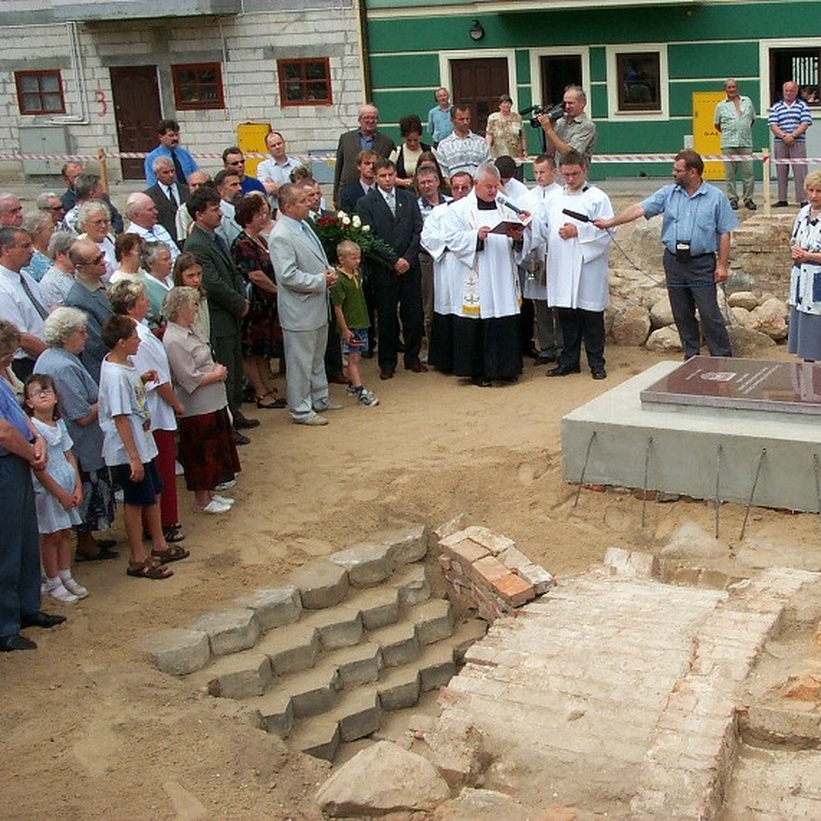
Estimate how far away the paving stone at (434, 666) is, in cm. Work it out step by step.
Edge pixels: (432, 645), (440, 686)
Physical size ≈ 25.7 cm
Size in pixels = √((440 − 432)² + (686 − 645)²) = 42 px
Focal length ≈ 1210 px
Distance from the camera = focal length × physical size / size in pixels = 1210 × 25.7 / 42 = 740.4 cm
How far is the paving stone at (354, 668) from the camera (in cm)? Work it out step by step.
Edge pixels: (329, 663), (379, 648)
Physical size ≈ 29.7 cm
Size in pixels = √((379 − 329)² + (663 − 648)²) = 52 px
Distance from the camera = focal length × physical size / size in pixels = 1210 × 29.7 / 52 = 691.1 cm
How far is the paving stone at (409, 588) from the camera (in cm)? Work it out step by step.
Edge pixels: (406, 567), (421, 602)
Physical size ≈ 23.9 cm
Size in pixels = √((421 − 406)² + (602 − 567)²) = 38 px
Distance from the camera = focal length × physical size / size in pixels = 1210 × 23.9 / 38 = 761.0 cm
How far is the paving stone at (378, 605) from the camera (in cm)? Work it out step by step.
Edge pixels: (351, 604), (396, 589)
Physical size ≈ 29.4 cm
Size in pixels = √((396 − 351)² + (604 − 589)²) = 47 px
Distance from the camera = focal length × physical size / size in pixels = 1210 × 29.4 / 47 = 756.9 cm
